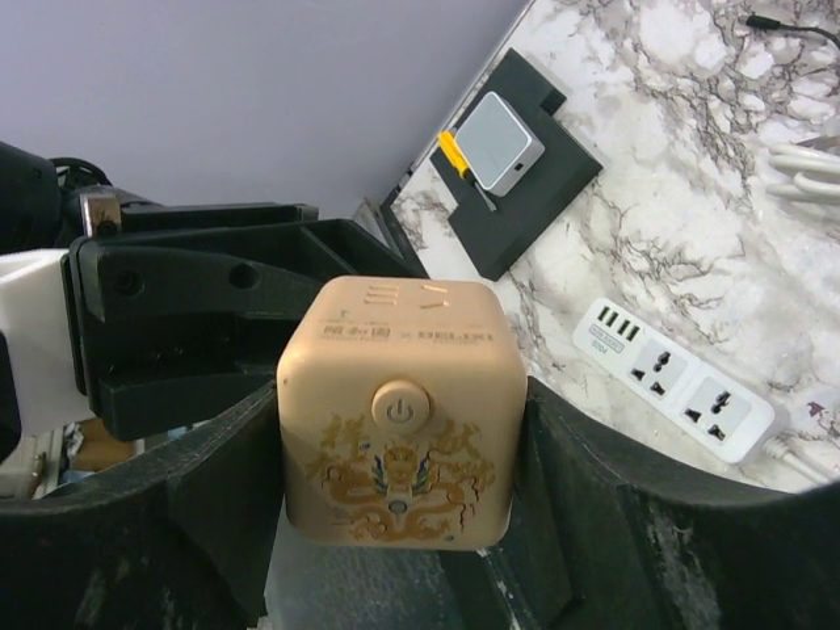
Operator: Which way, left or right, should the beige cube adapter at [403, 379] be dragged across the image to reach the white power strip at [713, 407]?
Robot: Right
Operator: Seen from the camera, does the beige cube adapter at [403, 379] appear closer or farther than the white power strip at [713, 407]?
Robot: Closer
